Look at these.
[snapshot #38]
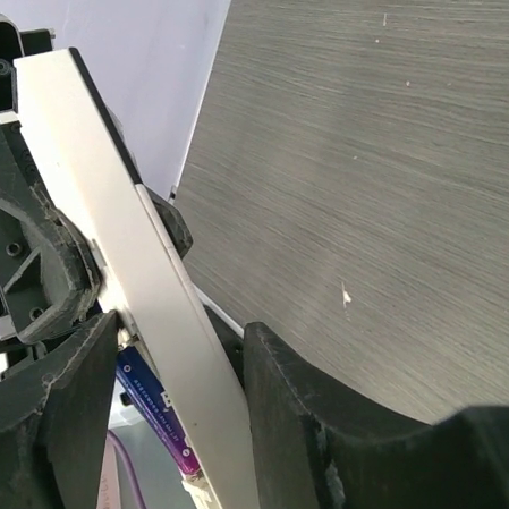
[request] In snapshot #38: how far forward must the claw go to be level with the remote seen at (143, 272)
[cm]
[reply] approximately 0.7 centimetres
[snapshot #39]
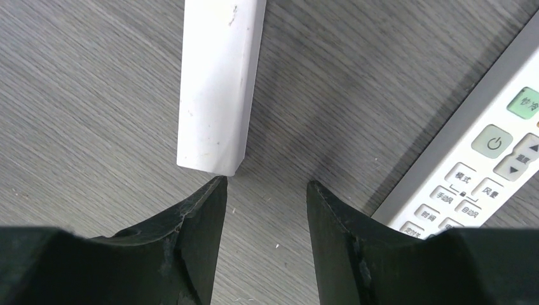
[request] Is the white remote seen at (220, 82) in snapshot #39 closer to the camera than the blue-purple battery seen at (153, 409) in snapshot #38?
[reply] yes
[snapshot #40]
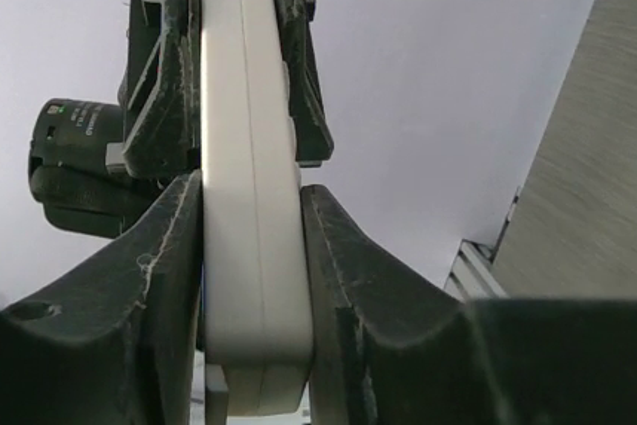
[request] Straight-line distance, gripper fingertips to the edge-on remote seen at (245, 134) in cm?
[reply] approximately 2.0 centimetres
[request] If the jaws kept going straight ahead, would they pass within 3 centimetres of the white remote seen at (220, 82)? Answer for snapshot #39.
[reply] no
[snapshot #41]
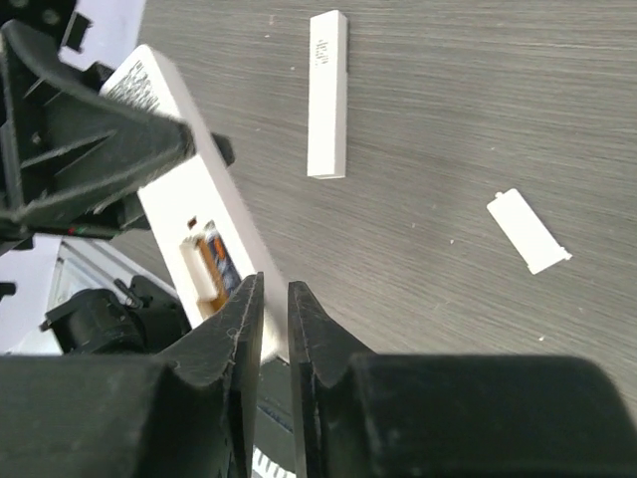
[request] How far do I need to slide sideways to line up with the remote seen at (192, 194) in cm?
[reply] 3.3 centimetres left
